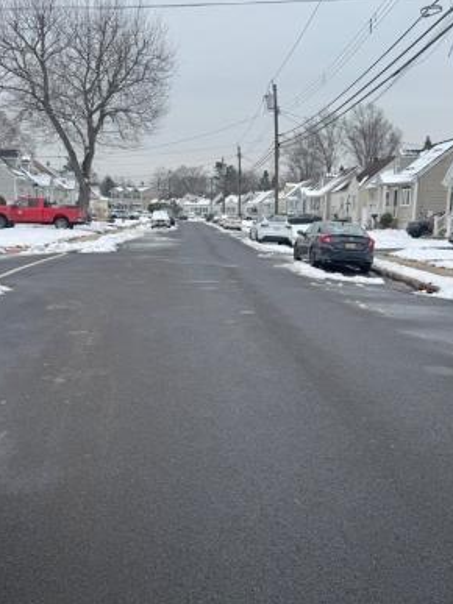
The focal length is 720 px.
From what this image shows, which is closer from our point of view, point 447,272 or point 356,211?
point 447,272

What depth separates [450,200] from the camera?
45831 millimetres

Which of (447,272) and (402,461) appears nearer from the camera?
(402,461)

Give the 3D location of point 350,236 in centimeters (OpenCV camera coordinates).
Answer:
(358, -188, 2086)

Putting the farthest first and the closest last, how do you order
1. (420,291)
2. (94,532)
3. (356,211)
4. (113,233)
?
1. (356,211)
2. (113,233)
3. (420,291)
4. (94,532)

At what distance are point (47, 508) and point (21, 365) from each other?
3.95 metres

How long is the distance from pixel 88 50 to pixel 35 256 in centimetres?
2798

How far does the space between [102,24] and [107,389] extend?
1854 inches

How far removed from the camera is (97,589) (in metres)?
3.13

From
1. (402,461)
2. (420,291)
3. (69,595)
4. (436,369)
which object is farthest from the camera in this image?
(420,291)

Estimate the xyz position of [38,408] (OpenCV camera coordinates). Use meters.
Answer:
(-1.55, 0.88, 6.04)

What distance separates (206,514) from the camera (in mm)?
3874

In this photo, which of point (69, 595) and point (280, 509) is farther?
point (280, 509)

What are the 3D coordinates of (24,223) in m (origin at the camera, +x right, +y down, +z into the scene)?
(-13.12, -5.01, 48.58)

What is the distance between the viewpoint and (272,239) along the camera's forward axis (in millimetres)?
40803

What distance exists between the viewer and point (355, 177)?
71527 mm

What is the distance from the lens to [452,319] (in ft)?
38.8

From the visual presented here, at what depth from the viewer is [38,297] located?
1397 centimetres

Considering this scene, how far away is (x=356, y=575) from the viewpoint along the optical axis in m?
3.20

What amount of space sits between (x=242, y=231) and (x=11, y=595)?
210ft

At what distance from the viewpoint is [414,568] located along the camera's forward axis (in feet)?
10.7

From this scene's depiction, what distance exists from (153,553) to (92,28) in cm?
5026

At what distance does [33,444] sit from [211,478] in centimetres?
145
